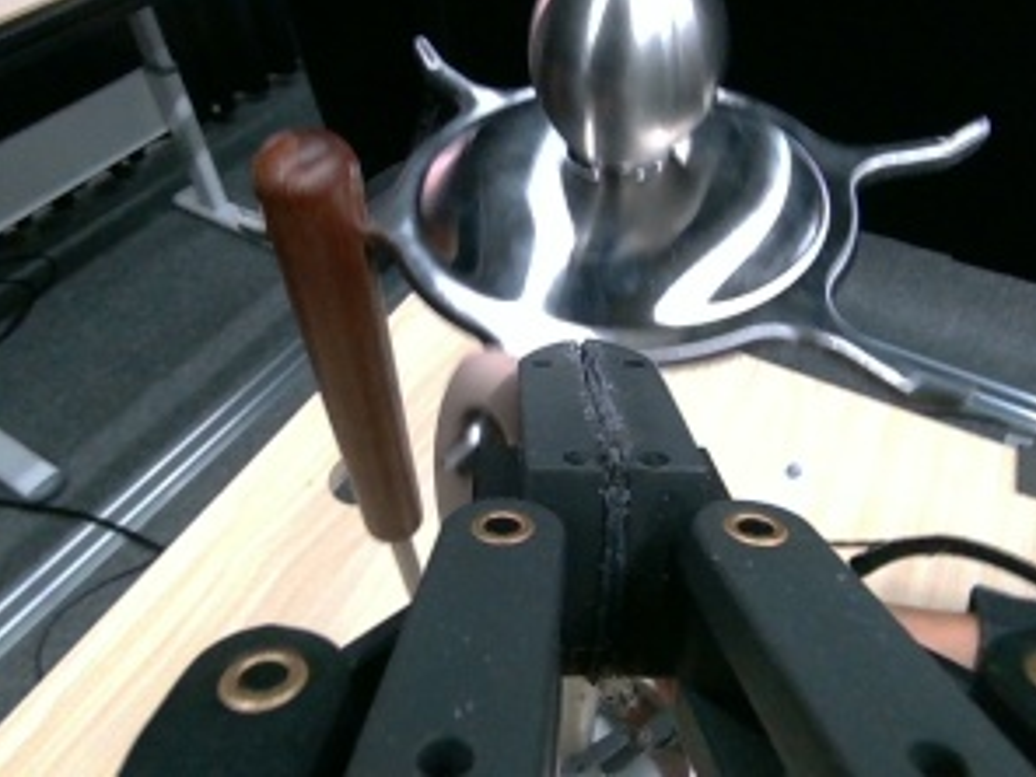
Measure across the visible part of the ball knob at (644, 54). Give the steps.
Physical size ≈ 2.9 cm
Endpoints: (530, 54), (722, 54)
Size in the image = 722 - 530 = 192 px
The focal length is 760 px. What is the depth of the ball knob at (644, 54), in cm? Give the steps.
Distance from the camera = focal length · physical size / size in the image = 760 · 2.9 / 192 = 11.5 cm
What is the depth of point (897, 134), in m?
1.289
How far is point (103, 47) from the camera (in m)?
1.594
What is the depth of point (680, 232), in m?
0.130
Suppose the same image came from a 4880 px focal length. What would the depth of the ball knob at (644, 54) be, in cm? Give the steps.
Distance from the camera = focal length · physical size / size in the image = 4880 · 2.9 / 192 = 73.7 cm
